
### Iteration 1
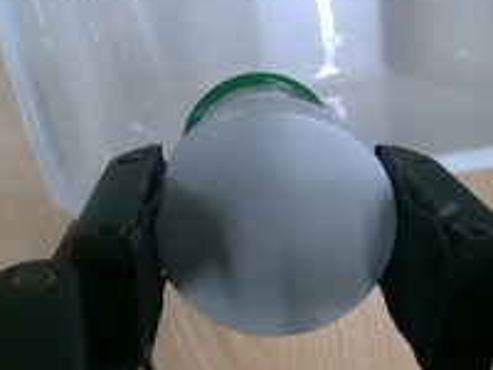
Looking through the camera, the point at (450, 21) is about 277mm away.

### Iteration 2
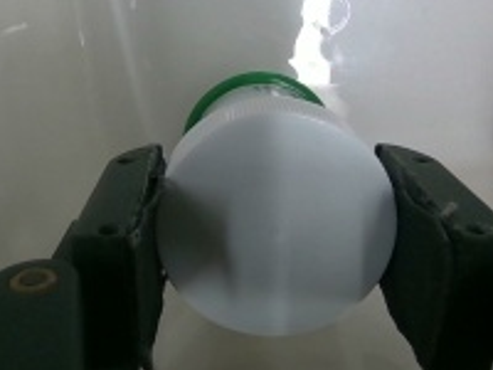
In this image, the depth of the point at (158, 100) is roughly 170mm.
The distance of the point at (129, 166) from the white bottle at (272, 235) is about 28mm.
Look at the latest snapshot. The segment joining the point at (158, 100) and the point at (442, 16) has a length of 93mm.

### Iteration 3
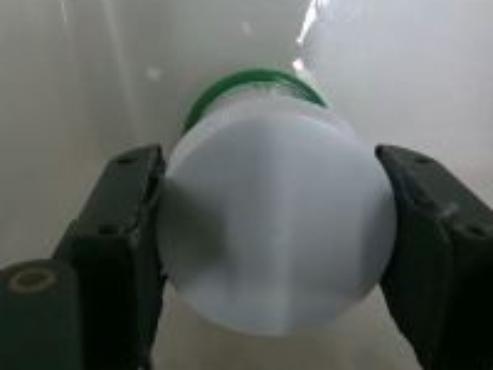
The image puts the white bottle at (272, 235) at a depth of 89mm.
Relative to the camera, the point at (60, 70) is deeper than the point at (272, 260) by 58mm.
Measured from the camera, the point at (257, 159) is 86mm away.
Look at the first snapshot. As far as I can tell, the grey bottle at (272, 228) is 88mm from the camera.
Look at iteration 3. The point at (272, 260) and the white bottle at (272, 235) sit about 4mm from each other.

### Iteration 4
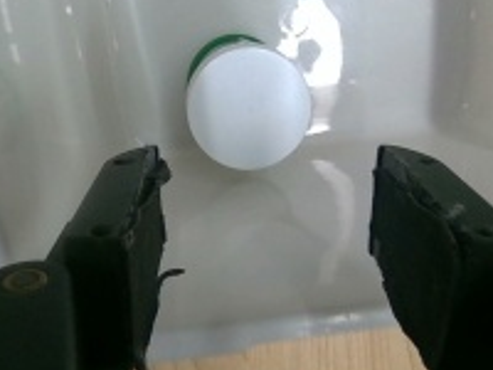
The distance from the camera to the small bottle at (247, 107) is 166mm.
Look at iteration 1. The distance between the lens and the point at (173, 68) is 278mm.
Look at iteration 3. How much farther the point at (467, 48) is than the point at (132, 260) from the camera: 86mm.
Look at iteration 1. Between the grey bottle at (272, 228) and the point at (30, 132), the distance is 100mm.
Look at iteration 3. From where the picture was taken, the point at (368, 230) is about 90mm away.
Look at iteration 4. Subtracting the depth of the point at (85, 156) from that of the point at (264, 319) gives -107mm.
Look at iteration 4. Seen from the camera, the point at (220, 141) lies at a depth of 169mm.
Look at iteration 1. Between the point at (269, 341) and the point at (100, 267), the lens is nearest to the point at (100, 267).
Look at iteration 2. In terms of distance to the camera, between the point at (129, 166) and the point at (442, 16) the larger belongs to the point at (442, 16).
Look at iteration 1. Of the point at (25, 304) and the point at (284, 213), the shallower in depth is the point at (25, 304).
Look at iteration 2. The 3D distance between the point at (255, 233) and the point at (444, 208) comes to 29mm.
